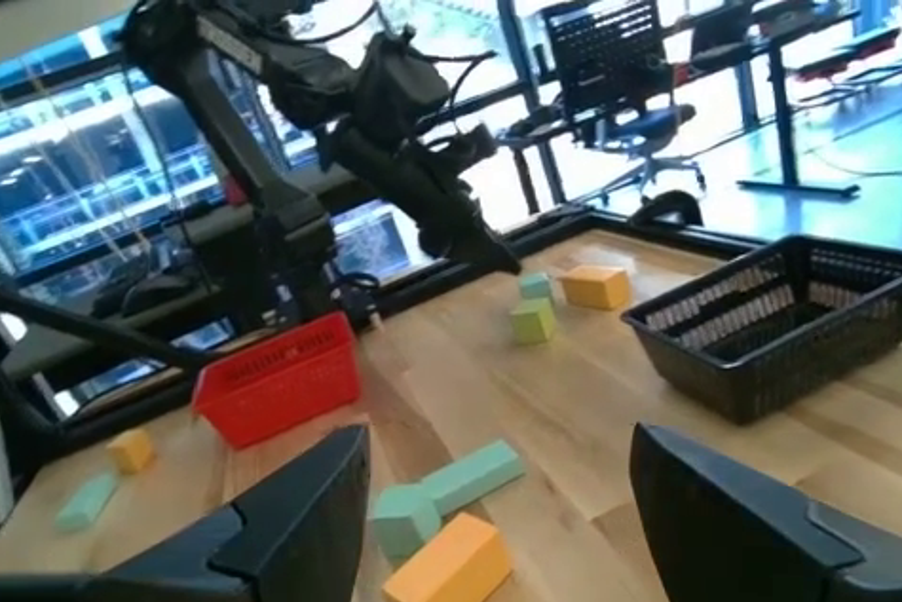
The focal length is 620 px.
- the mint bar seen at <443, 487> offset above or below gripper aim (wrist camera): Down: 6.6 inches.
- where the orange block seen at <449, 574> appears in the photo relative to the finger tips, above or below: Below.
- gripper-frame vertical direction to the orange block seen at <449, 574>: Down.
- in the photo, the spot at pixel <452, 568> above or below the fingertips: Below.
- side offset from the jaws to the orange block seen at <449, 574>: Left: 0.5 inches.
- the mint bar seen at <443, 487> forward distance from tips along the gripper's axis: 9.4 inches.
